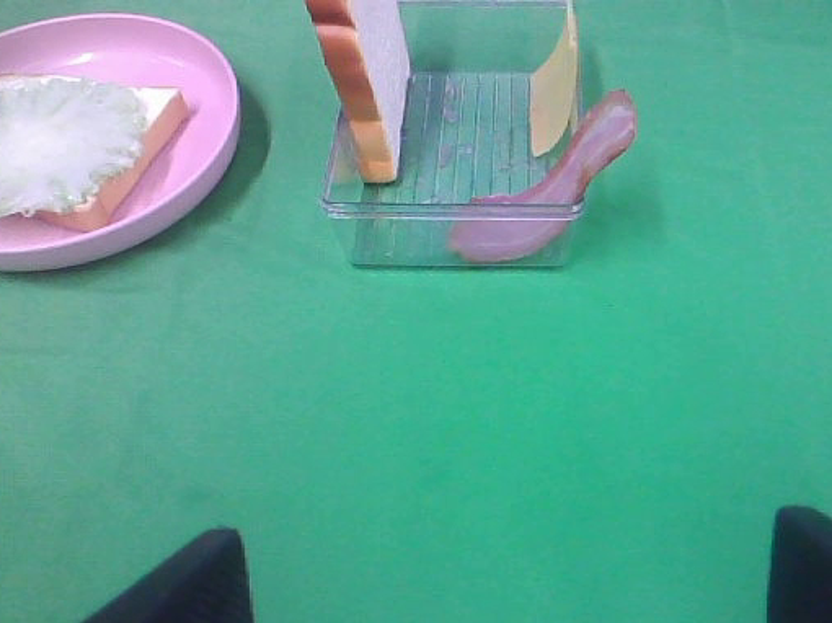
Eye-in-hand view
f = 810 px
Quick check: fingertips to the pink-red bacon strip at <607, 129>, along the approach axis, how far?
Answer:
0.291 m
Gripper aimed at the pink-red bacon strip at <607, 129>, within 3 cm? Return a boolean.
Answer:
false
